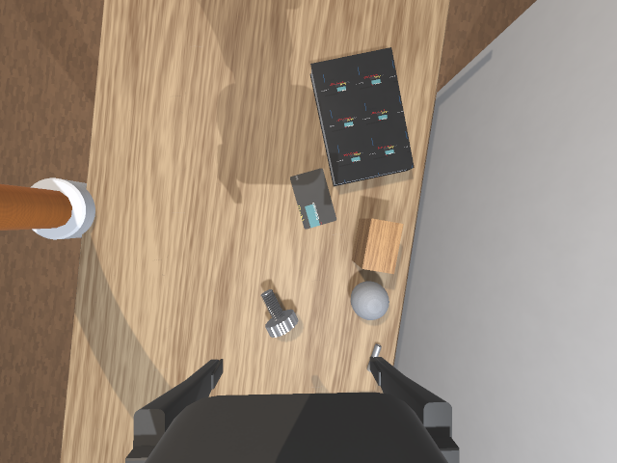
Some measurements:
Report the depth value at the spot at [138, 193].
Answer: In this image, the depth of the spot at [138, 193] is roughly 38.5 centimetres.
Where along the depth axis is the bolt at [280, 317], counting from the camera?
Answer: The depth of the bolt at [280, 317] is 36.8 centimetres.
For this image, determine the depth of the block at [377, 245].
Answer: From where the picture was taken, the block at [377, 245] is about 33.0 centimetres away.
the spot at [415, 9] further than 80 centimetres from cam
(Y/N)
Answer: N
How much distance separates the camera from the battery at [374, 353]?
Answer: The battery at [374, 353] appears at a camera distance of 40.0 centimetres.
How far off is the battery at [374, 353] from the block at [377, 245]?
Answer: A string stretched from the block at [377, 245] to the battery at [374, 353] would measure 19.1 centimetres.
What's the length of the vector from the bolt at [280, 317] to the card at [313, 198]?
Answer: The straight-line distance between the bolt at [280, 317] and the card at [313, 198] is 18.9 centimetres.
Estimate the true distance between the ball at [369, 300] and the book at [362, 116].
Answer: The distance from the ball at [369, 300] to the book at [362, 116] is 26.5 centimetres.
